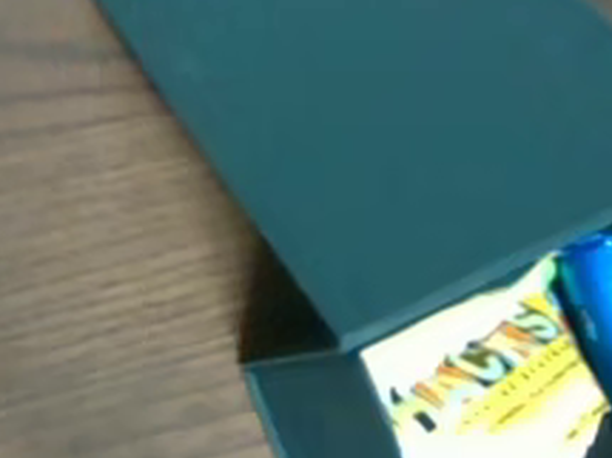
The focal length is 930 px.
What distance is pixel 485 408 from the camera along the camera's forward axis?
37.1 cm

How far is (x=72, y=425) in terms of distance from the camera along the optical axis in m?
0.326

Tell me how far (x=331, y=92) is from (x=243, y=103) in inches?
1.39

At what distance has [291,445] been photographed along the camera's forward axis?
0.352 m

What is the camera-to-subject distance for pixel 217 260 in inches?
14.29

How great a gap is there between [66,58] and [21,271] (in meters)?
0.086

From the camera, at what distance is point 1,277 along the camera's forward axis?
1.059ft

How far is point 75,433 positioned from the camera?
1.070 feet

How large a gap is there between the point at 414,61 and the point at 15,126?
0.513 ft

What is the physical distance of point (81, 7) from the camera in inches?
13.98

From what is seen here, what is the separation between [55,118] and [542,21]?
20.7 cm

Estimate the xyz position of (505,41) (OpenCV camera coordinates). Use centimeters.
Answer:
(7.9, -7.7, 38.8)

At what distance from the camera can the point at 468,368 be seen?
0.371 metres

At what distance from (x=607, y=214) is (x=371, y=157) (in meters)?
0.085

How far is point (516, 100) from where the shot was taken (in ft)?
1.209

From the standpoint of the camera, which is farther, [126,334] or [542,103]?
[542,103]

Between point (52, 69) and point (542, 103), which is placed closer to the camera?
point (52, 69)

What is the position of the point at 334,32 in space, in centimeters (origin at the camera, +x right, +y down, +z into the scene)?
(1.0, -7.8, 36.9)

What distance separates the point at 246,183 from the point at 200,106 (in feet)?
0.120

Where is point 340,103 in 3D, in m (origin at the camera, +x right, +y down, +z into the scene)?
(0.012, -0.047, 0.346)
